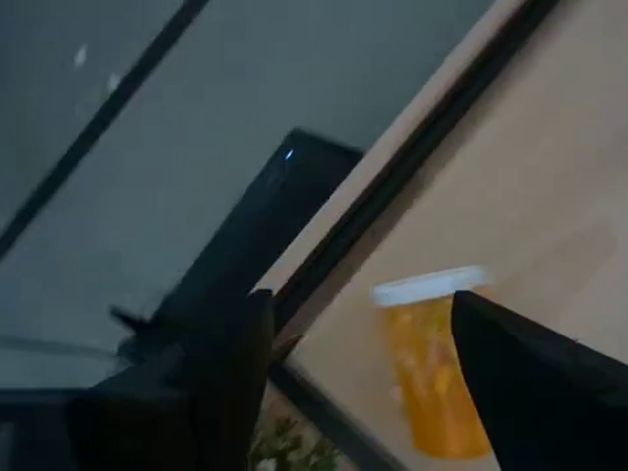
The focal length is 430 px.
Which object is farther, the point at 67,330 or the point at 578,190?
the point at 67,330

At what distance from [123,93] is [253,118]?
41.9 centimetres

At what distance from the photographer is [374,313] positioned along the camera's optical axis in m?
0.193

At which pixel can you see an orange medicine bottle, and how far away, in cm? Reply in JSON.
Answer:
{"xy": [433, 373], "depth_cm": 16.7}

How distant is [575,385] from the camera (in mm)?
61

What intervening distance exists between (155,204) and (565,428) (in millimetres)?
1187

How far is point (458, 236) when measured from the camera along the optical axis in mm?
188

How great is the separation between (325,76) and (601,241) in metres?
0.907

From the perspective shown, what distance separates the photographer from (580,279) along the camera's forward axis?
0.574ft

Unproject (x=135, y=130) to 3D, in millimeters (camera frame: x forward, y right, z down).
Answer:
(1181, -488, -288)

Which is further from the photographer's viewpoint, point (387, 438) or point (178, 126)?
point (178, 126)

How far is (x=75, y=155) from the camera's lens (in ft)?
4.052

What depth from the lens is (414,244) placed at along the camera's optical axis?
0.192 m

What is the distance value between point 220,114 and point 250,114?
87 mm

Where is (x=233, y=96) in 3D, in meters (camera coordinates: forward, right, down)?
(1.103, -0.206, -0.359)

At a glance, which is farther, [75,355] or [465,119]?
[75,355]

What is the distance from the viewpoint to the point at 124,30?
127.3 cm

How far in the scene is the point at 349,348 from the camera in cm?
19.4
